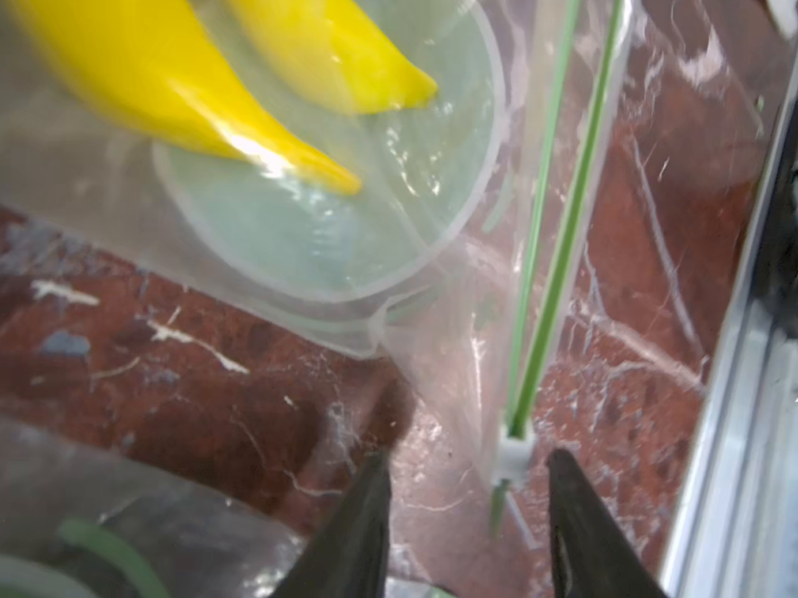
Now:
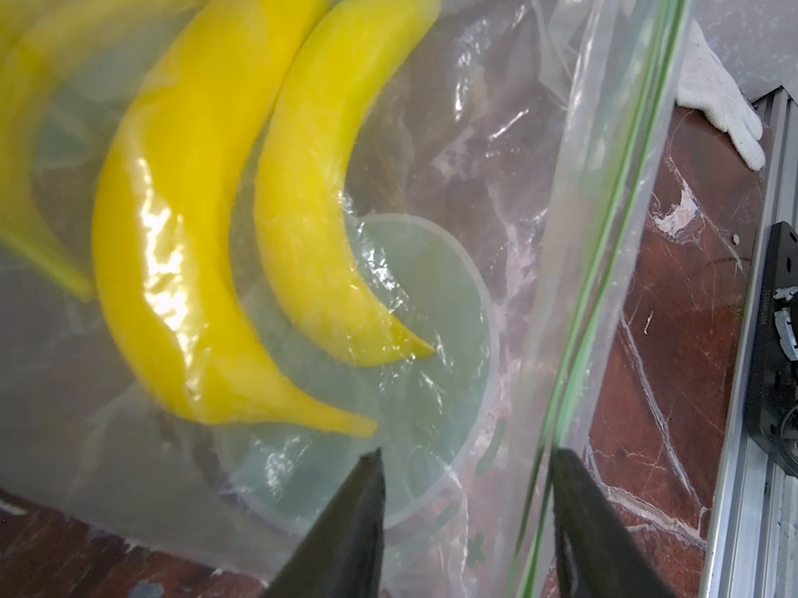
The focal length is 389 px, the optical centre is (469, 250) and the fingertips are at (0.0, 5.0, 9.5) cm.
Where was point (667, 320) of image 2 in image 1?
[683, 169]
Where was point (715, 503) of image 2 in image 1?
[717, 355]
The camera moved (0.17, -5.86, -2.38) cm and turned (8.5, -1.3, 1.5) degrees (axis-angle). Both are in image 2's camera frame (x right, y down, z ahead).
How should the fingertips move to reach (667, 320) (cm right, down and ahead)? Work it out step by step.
Match in image 1: (683, 169)
Lens distortion: small, but non-square pixels can throw off triangulation
Depth by eye ≈ 26.2 cm
Right of the camera ≈ 13.3 cm
Down from the camera ≈ 4.4 cm
From the fingertips = (right, down, depth) − fingertips = (13.3, 4.4, 26.2) − (0.0, 5.0, 9.5) = (13.3, -0.6, 16.7) cm
Is that point where the fingertips would close? no
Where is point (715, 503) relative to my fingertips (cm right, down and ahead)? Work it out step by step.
Match in image 1: (717, 355)
Lens distortion: small, but non-square pixels can throw off triangulation
Depth by eye ≈ 23.7 cm
Right of the camera ≈ 15.1 cm
Down from the camera ≈ 14.5 cm
From the fingertips = (right, down, depth) − fingertips = (15.1, 14.5, 23.7) − (0.0, 5.0, 9.5) = (15.1, 9.5, 14.2) cm
Is that point where the fingertips would close? no
